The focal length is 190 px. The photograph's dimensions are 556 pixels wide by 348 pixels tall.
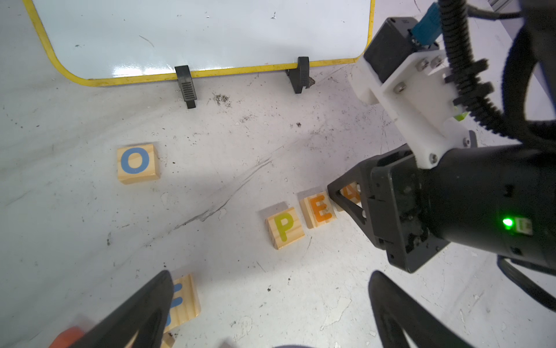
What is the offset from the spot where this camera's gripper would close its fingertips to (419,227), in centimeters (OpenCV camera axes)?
(9.5, -1.6, 3.2)

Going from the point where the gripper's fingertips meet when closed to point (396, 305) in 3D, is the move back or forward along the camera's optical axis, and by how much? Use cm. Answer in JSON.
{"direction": "back", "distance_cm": 2.0}

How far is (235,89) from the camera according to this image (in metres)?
0.245

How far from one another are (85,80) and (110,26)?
5.2 centimetres

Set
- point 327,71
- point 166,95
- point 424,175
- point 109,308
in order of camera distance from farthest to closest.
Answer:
1. point 327,71
2. point 166,95
3. point 109,308
4. point 424,175

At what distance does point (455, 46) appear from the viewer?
0.336 feet

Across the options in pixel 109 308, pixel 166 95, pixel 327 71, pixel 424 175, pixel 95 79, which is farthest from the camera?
pixel 327 71

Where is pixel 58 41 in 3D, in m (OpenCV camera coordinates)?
(-0.187, -0.106, 0.169)

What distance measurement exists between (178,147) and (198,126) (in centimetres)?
3.1

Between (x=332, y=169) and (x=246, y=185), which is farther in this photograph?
(x=332, y=169)

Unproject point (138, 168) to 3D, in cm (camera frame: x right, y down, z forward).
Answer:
(-12.2, -0.3, 17.7)

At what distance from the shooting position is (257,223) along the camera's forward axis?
0.200 meters

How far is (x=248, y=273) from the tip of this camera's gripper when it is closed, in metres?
0.100

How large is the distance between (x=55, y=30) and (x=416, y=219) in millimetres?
315

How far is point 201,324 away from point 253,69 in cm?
24.4

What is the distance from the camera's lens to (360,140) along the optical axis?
0.873 ft

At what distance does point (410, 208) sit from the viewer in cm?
12.4

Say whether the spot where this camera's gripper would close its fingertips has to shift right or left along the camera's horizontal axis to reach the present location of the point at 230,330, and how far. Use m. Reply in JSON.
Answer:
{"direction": "left", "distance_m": 0.037}

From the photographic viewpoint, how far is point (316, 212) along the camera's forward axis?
8.02 inches

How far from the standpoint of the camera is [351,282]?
0.203 meters

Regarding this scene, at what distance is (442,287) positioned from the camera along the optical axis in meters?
0.225

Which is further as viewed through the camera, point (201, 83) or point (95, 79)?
point (201, 83)

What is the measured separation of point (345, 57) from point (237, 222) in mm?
240

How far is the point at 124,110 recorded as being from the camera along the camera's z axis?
0.205 meters

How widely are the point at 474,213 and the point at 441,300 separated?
185 mm

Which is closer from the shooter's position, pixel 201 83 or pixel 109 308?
pixel 109 308

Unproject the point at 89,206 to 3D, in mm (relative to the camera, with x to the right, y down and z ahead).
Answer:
(-163, 28, 172)
